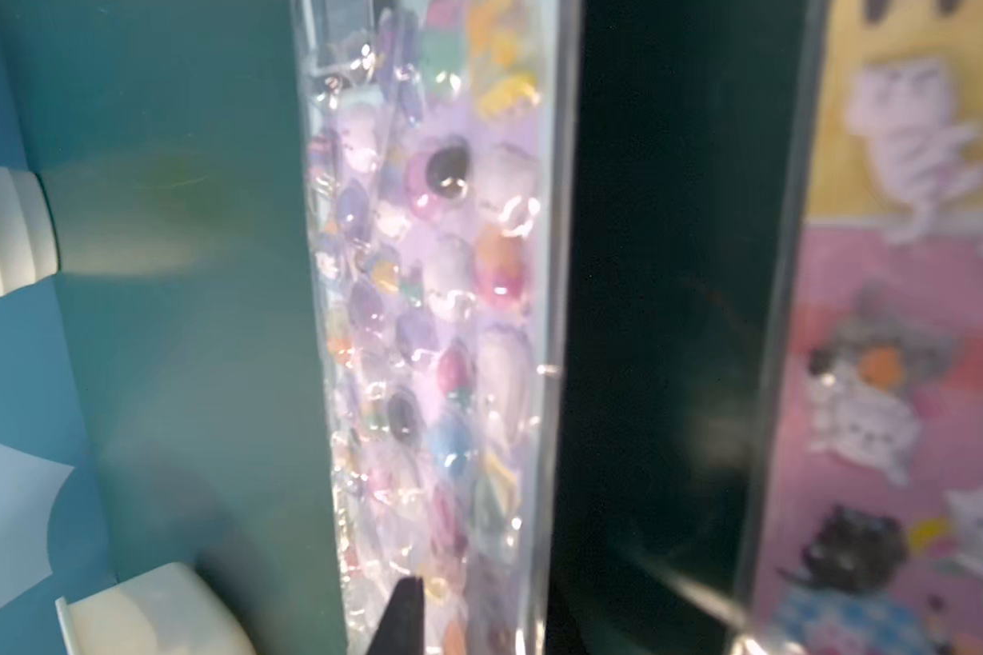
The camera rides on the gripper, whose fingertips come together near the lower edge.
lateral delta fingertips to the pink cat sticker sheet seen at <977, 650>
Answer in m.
right 0.048 m
